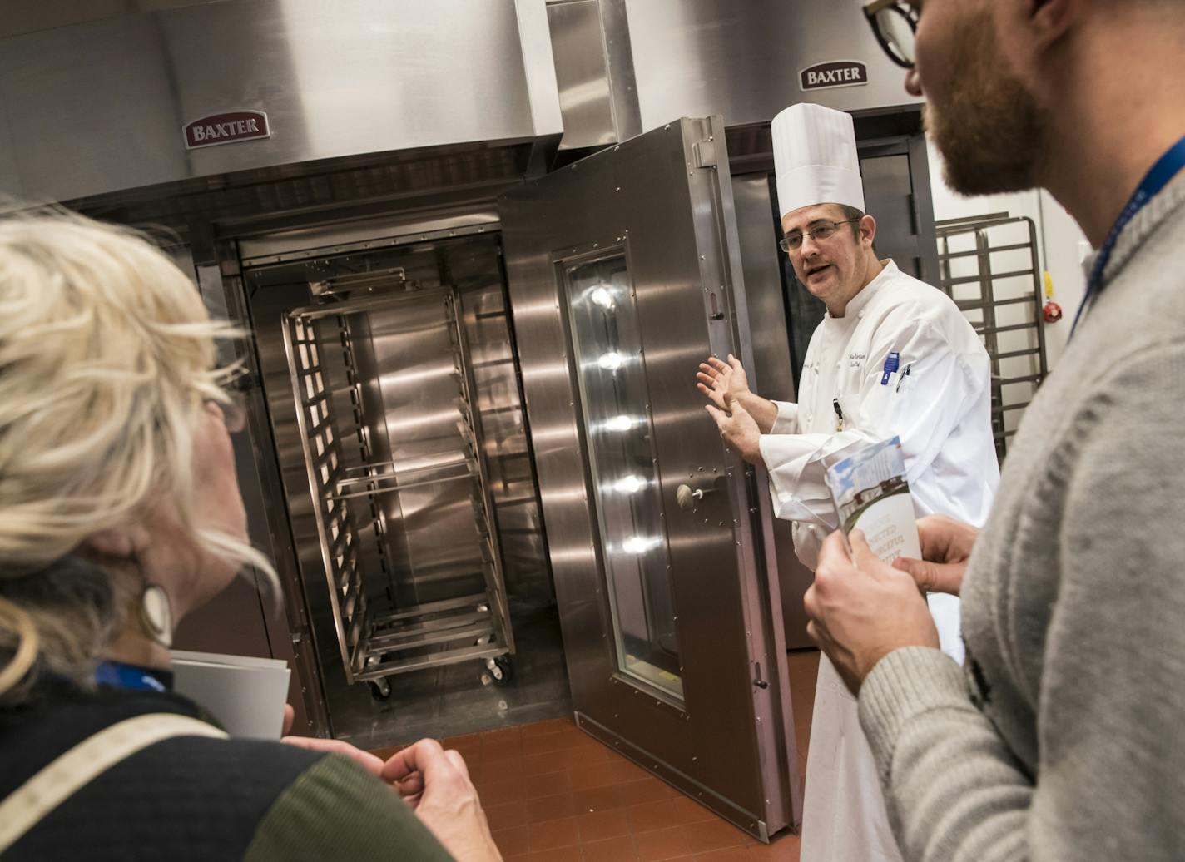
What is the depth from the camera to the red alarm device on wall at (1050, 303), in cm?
510.2
